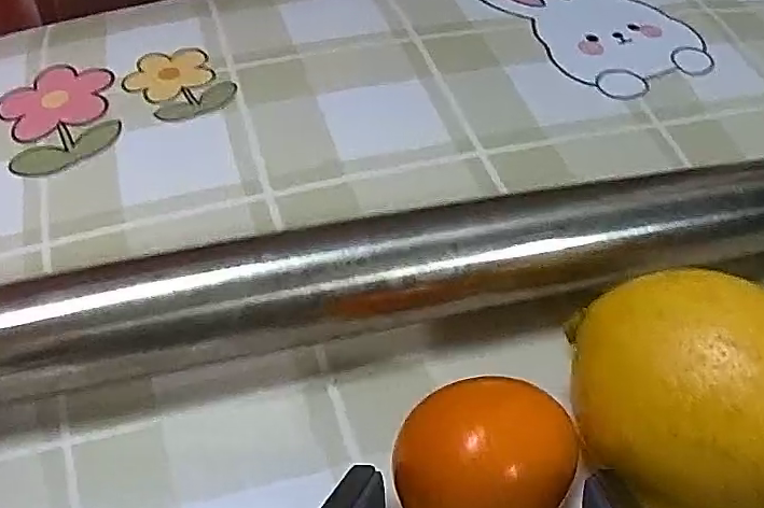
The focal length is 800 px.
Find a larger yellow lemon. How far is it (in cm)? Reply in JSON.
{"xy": [707, 397], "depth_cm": 15.3}
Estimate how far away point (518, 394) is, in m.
0.157
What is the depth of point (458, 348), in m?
0.207
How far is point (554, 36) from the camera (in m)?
0.305
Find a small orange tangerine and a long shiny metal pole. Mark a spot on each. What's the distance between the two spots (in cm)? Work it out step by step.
Small orange tangerine: pixel (486, 462), depth ≈ 14.4 cm
Long shiny metal pole: pixel (389, 268), depth ≈ 18.7 cm
Offset across the image ≈ 4.3 cm
Depth offset = 18.7 - 14.4 = 4.3 cm
Total distance = √(offset across the image² + depth offset²) = √(4.3² + 4.3²) = 6.1 cm
